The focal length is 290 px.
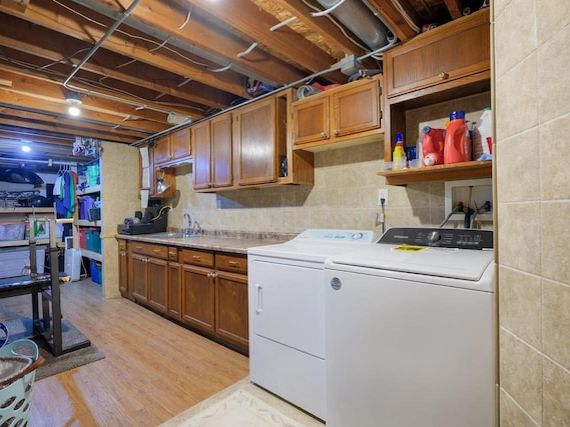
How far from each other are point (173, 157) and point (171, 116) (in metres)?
0.61

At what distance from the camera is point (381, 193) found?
2168mm

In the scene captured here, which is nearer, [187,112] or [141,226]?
[187,112]

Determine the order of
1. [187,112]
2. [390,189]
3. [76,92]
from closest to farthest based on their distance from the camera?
[390,189], [76,92], [187,112]

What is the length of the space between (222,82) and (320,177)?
118cm

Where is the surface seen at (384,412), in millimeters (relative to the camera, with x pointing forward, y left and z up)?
(1288, -441, -888)

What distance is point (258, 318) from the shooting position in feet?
6.44

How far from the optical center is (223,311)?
2.48 meters

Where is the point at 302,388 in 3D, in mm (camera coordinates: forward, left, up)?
(1713, -100, -1040)

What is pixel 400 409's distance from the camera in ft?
4.07

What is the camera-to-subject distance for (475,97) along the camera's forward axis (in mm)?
1753

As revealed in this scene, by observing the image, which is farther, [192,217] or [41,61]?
[192,217]

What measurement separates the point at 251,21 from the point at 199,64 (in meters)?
0.71

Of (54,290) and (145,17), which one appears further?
(54,290)

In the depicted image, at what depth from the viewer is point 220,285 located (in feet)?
8.19

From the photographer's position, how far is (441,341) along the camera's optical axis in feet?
3.69

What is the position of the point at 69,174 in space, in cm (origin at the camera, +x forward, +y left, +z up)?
(534, 400, 72)

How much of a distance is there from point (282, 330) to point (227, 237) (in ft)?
5.67

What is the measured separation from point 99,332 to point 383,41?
360cm

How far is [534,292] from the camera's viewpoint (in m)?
0.76

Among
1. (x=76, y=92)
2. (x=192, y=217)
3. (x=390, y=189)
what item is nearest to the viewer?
(x=390, y=189)

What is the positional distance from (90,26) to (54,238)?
1.78 meters

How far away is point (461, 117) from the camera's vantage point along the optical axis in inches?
63.2
